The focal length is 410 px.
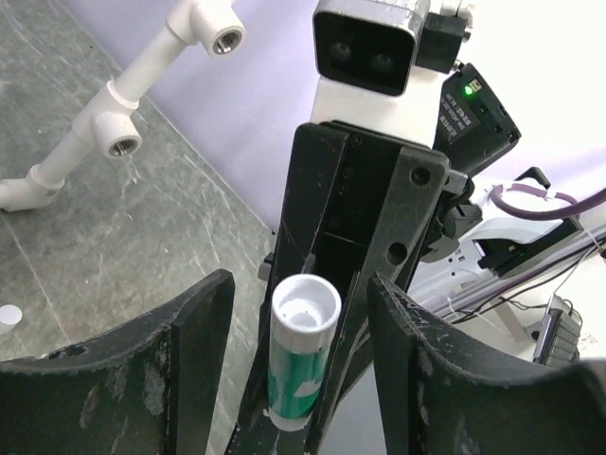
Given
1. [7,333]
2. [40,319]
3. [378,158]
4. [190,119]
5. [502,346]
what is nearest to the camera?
[378,158]

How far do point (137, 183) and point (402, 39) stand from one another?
553 mm

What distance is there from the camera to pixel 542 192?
0.450 m

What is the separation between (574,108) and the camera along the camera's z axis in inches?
28.83

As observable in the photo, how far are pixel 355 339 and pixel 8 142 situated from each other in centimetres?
52.1

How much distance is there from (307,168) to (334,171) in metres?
0.012

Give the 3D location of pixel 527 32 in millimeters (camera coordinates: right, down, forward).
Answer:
(387, -334, 685)

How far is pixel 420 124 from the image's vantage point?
182 mm

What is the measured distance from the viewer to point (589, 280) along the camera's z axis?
0.998 metres

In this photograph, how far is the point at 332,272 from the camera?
0.662 ft

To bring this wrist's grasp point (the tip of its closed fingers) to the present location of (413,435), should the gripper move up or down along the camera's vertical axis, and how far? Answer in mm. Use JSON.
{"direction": "down", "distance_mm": 22}

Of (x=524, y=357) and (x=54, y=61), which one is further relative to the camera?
(x=524, y=357)

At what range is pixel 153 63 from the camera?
374 mm

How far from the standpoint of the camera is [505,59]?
71.0 cm

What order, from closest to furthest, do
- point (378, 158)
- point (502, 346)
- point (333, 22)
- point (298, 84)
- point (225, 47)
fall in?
point (333, 22) → point (378, 158) → point (225, 47) → point (298, 84) → point (502, 346)

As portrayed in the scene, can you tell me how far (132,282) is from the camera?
51.8 centimetres

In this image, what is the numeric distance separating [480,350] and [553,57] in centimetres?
80.7

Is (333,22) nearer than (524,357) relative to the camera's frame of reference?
Yes

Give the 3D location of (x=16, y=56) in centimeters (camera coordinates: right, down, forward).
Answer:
(-40.0, -23.9, 58.0)

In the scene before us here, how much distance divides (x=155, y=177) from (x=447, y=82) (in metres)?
0.537

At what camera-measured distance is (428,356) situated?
0.073 m

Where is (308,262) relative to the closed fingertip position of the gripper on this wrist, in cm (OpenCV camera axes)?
(0.3, -0.4, 2.3)

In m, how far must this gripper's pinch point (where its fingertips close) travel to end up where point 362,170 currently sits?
0.063

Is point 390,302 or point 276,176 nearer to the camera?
point 390,302

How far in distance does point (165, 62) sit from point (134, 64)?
0.093 ft

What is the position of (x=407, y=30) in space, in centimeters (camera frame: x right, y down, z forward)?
(3.9, -7.3, 15.0)

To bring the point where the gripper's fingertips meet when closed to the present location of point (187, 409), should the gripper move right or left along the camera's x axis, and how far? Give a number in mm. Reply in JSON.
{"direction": "left", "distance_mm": 26}
